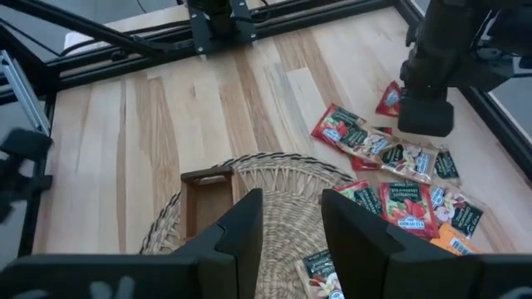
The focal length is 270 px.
Judging by the picture, is the red tea sachet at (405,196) right of the gripper or left of it?
Answer: right
which direction does the green label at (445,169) have to move sideways to be centered in the pic?
Answer: left
